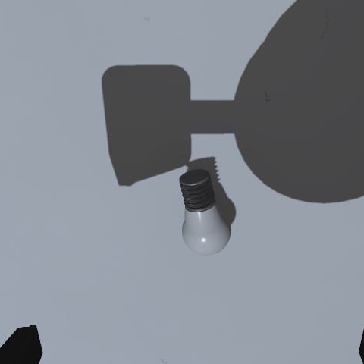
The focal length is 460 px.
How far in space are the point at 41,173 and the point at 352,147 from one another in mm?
120

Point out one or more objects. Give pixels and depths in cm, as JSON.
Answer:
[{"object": "bulb", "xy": [203, 215], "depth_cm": 16.8}]

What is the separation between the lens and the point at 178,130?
0.557ft

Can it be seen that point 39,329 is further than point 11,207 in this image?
Yes

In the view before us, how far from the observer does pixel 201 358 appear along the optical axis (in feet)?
0.74

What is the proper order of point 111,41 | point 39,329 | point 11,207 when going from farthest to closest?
1. point 39,329
2. point 11,207
3. point 111,41

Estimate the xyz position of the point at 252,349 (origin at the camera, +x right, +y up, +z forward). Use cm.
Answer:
(3.5, -8.2, 22.2)

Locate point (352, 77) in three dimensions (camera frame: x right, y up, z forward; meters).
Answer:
(0.060, 0.037, 0.158)

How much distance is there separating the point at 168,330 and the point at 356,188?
109mm

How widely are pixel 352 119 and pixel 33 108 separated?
0.12 metres

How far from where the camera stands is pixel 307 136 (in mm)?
169

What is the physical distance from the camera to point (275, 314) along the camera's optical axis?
0.21 m

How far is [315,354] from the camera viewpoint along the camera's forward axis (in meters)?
0.22

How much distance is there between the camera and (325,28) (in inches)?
5.95

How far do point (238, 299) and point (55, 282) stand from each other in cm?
8.3

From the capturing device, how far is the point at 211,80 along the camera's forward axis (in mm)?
161

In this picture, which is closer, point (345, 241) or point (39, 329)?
point (345, 241)

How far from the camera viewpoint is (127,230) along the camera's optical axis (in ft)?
0.63
